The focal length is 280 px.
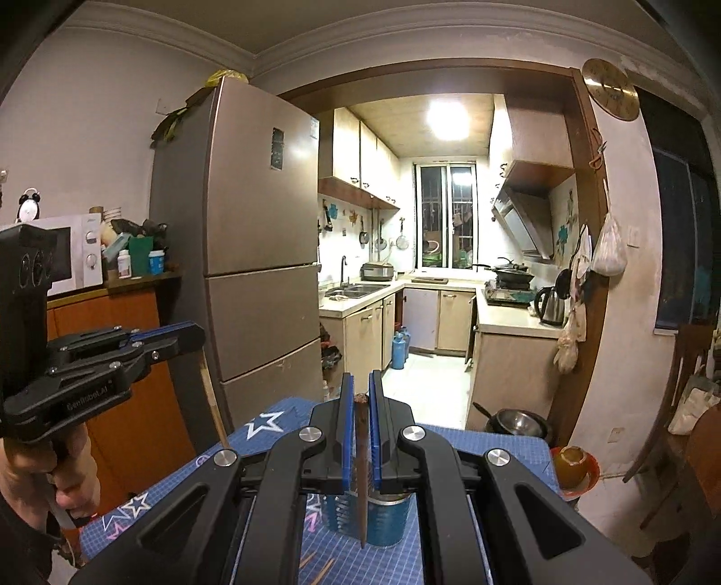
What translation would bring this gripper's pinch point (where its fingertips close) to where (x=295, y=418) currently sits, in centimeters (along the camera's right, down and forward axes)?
(-17.7, 27.3, 58.4)

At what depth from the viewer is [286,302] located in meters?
1.067

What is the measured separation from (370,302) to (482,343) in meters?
0.944

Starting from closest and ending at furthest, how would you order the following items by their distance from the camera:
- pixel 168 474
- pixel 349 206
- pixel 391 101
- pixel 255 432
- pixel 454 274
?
pixel 255 432
pixel 168 474
pixel 391 101
pixel 349 206
pixel 454 274

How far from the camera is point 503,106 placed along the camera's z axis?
111.4cm

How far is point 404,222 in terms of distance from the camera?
10.792 ft

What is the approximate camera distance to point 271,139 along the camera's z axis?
85.6 centimetres

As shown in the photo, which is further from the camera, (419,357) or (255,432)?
(419,357)

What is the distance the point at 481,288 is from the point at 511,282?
77.5cm

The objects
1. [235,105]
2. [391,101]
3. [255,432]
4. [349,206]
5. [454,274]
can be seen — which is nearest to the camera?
[255,432]

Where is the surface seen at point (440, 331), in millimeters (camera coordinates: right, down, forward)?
(880, 275, 2923)

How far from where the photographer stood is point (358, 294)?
87.40 inches

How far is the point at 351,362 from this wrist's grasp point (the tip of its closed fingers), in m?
1.752

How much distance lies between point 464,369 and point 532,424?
4.571 feet

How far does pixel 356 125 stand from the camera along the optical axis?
194.8 centimetres

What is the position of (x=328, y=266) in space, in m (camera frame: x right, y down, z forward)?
(-0.280, -0.370, 2.525)

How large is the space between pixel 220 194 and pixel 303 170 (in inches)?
17.15

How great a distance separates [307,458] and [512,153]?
62.79 inches

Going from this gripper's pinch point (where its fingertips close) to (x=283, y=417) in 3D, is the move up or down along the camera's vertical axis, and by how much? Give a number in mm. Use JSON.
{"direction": "down", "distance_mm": 275}

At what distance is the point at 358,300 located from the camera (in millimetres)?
2026

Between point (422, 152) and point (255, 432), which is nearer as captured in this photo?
point (255, 432)

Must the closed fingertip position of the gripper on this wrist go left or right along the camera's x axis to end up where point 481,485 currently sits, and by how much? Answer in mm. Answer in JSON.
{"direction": "right", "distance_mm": 32}

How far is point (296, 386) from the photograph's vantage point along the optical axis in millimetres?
1151

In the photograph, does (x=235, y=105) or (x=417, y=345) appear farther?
(x=417, y=345)

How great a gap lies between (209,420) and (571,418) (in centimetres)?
165.8

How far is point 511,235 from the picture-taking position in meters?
2.742

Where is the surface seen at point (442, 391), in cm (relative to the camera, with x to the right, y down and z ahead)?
(70.9, 72.5, 221.3)
